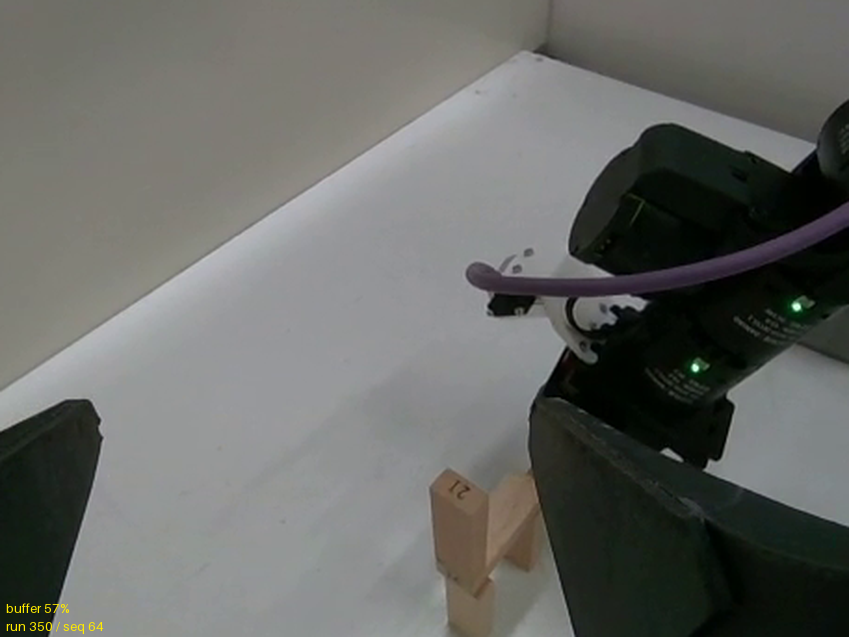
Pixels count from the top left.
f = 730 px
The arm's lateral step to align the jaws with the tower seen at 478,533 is 0.075m to the right.
